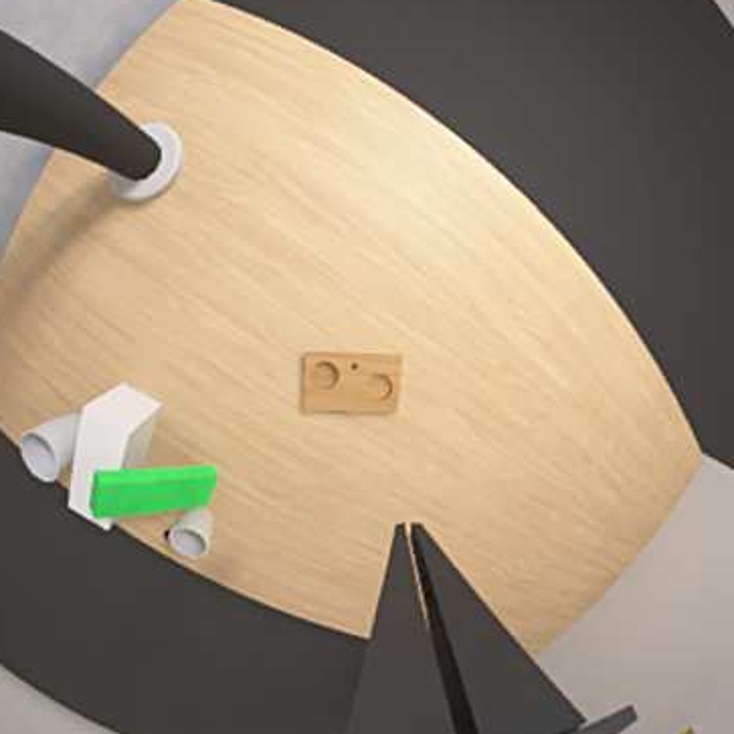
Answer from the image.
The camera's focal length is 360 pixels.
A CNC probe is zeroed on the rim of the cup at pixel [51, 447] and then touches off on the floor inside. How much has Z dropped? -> 8.6 cm
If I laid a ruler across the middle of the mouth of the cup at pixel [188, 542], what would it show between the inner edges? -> 4.5 cm
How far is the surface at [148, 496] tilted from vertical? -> 43°
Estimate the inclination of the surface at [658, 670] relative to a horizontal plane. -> 90°
